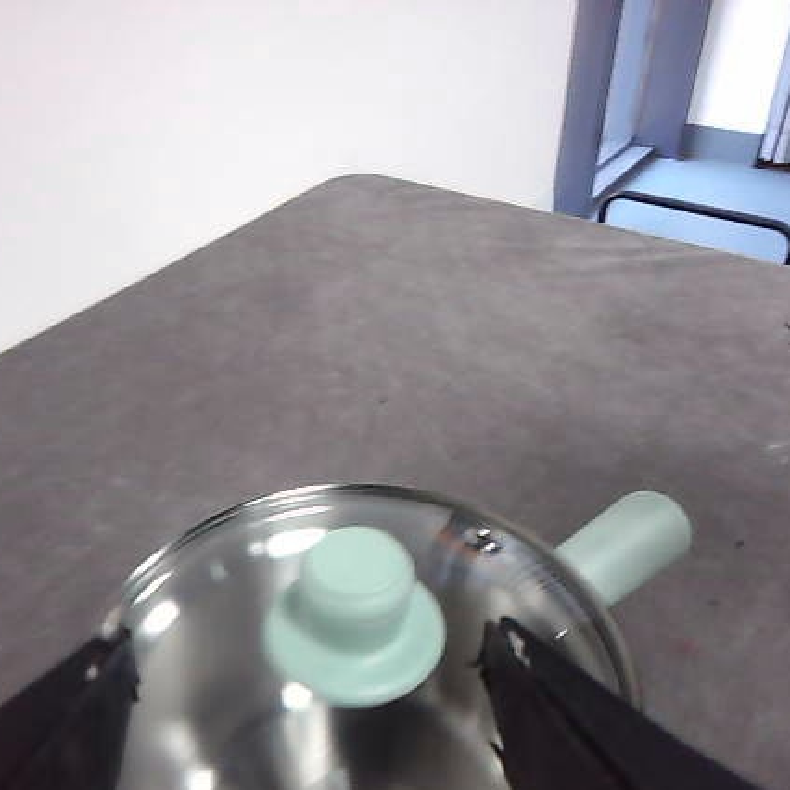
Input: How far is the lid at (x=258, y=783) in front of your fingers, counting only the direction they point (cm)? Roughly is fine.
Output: 10
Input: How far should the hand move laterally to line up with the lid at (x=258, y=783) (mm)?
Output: left 17
